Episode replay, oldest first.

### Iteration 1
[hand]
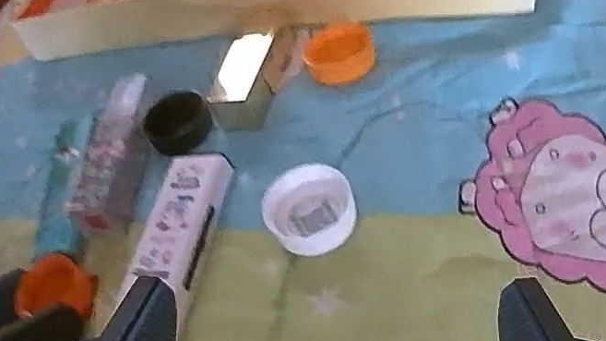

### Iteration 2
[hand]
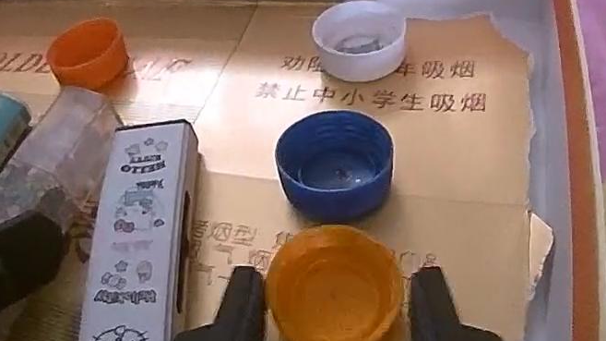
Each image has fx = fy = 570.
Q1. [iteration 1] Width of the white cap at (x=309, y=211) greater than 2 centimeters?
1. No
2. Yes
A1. 2. Yes

